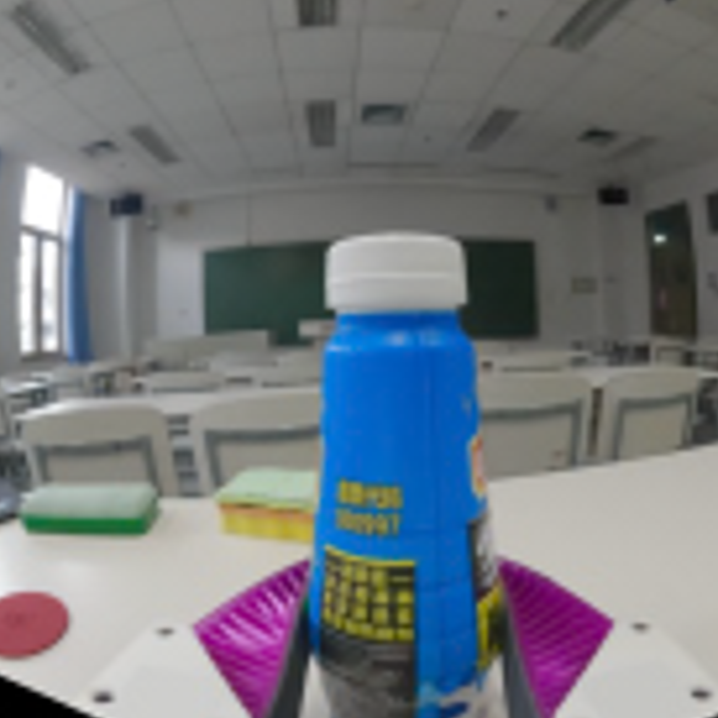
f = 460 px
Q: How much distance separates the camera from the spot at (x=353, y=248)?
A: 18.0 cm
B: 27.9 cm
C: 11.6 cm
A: C
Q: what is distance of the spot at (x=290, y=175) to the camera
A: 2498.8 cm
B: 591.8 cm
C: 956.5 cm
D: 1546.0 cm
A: B
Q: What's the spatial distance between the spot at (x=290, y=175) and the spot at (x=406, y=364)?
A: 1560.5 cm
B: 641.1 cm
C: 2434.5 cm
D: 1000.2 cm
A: B
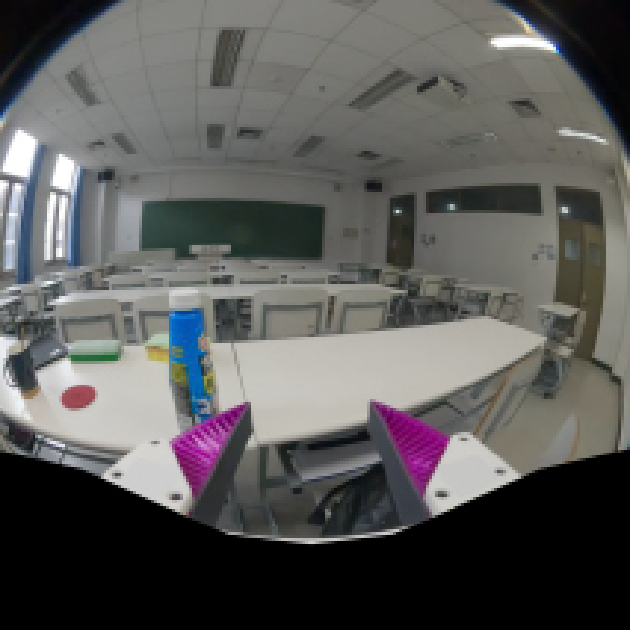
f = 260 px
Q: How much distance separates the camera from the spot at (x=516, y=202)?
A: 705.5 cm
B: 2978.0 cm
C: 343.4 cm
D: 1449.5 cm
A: C
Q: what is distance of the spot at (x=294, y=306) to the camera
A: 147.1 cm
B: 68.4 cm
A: A
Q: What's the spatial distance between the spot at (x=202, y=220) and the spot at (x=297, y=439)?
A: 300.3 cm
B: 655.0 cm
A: B
